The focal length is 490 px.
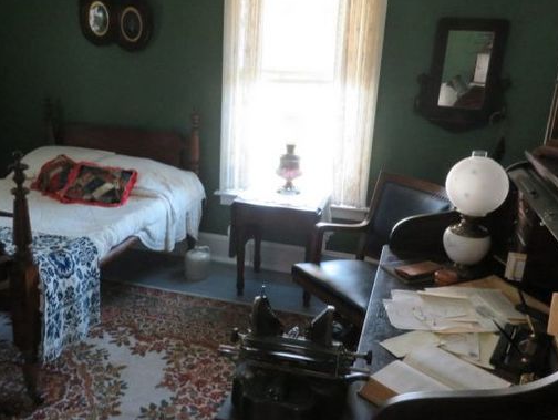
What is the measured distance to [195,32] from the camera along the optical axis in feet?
11.5

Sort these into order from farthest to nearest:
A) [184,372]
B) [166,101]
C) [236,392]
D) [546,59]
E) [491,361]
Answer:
1. [166,101]
2. [546,59]
3. [184,372]
4. [491,361]
5. [236,392]

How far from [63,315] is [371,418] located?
5.71ft

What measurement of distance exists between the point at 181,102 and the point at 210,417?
234 centimetres

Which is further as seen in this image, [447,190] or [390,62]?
[390,62]

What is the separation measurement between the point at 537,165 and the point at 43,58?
12.1 feet

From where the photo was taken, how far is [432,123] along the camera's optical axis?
3.32m

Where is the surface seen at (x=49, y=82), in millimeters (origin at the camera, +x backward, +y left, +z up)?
(-3899, 1910, 1059)

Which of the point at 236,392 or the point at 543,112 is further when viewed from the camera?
the point at 543,112

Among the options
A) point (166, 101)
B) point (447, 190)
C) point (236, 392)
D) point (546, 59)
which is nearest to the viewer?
point (236, 392)

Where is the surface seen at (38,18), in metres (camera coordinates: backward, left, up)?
(-3.78, 1.95, 1.56)

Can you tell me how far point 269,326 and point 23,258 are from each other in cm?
132

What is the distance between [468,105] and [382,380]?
2479 mm

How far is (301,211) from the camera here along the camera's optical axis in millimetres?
3102

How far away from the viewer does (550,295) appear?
5.63 feet

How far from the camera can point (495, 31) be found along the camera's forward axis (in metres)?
3.06

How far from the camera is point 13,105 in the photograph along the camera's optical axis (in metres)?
4.04

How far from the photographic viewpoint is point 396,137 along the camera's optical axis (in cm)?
339

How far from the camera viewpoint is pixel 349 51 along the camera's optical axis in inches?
128

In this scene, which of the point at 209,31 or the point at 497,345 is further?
the point at 209,31

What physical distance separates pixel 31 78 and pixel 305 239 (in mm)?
2645

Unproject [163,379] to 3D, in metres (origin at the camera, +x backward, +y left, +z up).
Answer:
(-2.42, 0.58, -0.84)

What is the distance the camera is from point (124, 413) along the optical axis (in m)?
2.17
